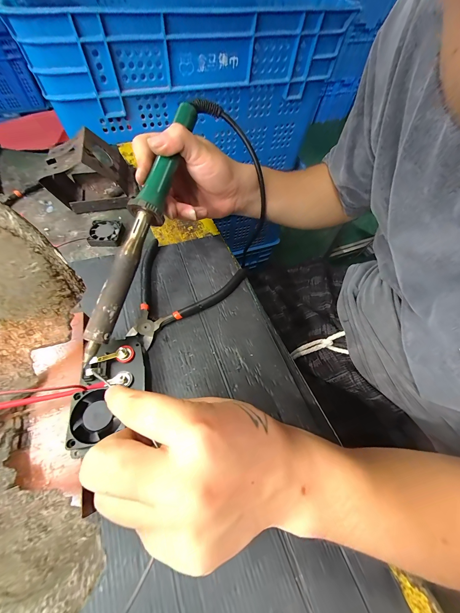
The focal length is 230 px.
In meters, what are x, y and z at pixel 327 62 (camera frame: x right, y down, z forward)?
(0.195, -0.491, 0.472)

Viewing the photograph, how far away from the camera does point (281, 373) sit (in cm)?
24.4

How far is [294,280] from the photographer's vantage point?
448 millimetres

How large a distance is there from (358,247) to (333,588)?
1.290 m

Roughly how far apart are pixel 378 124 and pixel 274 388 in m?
0.295

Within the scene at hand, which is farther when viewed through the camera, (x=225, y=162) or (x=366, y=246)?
(x=366, y=246)

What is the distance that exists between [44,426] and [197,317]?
0.534ft

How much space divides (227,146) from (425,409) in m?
0.616

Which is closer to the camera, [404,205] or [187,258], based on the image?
[404,205]

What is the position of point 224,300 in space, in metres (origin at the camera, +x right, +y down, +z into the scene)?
(-0.006, -0.007, 0.285)

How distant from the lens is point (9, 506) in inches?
5.68

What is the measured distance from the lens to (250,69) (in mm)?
440

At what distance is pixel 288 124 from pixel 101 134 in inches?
16.33

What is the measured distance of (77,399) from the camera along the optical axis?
182mm

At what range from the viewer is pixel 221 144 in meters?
0.542

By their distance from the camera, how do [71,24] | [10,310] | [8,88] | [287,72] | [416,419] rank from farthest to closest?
[8,88] > [287,72] > [71,24] > [416,419] > [10,310]

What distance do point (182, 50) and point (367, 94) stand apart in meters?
0.325

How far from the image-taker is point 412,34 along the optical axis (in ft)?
0.631

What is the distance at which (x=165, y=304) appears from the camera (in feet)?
0.906

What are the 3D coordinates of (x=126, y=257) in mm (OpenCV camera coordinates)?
(-89, -42, 202)

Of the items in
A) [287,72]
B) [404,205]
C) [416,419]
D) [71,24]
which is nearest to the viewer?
[404,205]

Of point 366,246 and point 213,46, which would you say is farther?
point 366,246

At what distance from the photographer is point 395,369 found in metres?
0.304
